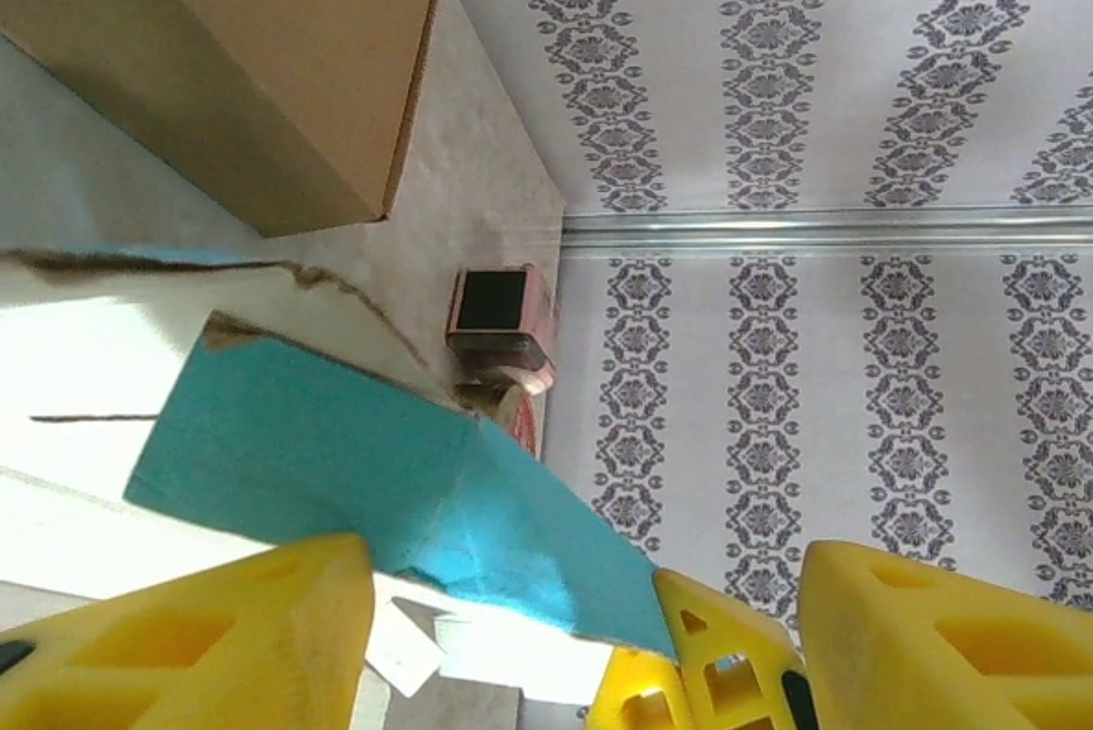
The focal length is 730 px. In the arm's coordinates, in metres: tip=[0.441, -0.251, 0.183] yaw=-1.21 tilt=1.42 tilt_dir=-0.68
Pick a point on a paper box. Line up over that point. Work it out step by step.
Paper box: pixel (244, 400)
Going straight down, the gripper lands at: (560, 573)
Gap right in the image ≈ -0.016 m
Gap up in the image ≈ 0.023 m
Image right, in the arm's axes = (cos(yaw), sin(yaw)) = (cos(-1.21), sin(-1.21)) = (0.353, -0.936)
Image up, in the arm's axes = (-sin(yaw), cos(yaw)) = (0.936, 0.353)
Move = gap right × image right + gap up × image up = -0.016 × (0.353, -0.936) + 0.023 × (0.936, 0.353) = (0.016, 0.023) m
Target = tip + move = (0.441, -0.251) + (0.016, 0.023) = (0.457, -0.228) m
Length of the move = √(0.016² + 0.023²) = 0.028 m
Lined up already (within 0.02 m)? 0.028 ≥ 0.02, so no
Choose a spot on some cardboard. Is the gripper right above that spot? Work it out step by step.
Cardboard: pixel (235, 8)
Going straight down, the gripper lands at: (560, 573)
Gap right in the image ≈ 0.072 m (as if seen from straight overhead; perspective puts the point's pixel left of the landing spot)
Gap up in the image ≈ 0.121 m
Image right, in the arm's axes = (cos(yaw), sin(yaw)) = (cos(-1.21), sin(-1.21)) = (0.353, -0.936)
Image up, in the arm's axes = (-sin(yaw), cos(yaw)) = (0.936, 0.353)
Move = gap right × image right + gap up × image up = 0.072 × (0.353, -0.936) + 0.121 × (0.936, 0.353) = (0.139, -0.025) m
Target = tip + move = (0.441, -0.251) + (0.139, -0.025) = (0.580, -0.276) m
Length of the move = √(0.139² + (-0.025)²) = 0.141 m
Lined up (within 0.02 m)? 0.141 ≥ 0.02, so no
